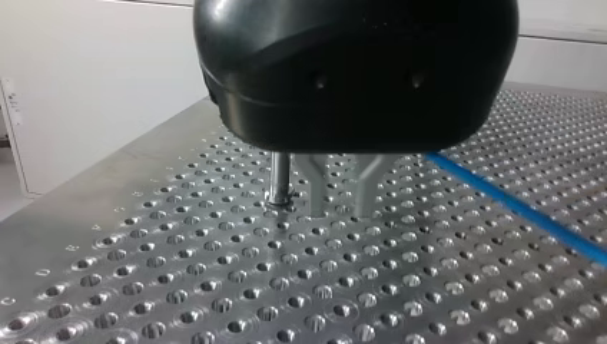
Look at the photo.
* **real distance the post at (278, 178) to pixel (165, 15):** 107cm
* **d(pixel (351, 274), pixel (440, 230)):** 7cm
* **d(pixel (9, 148), pixel (136, 16)):** 93cm
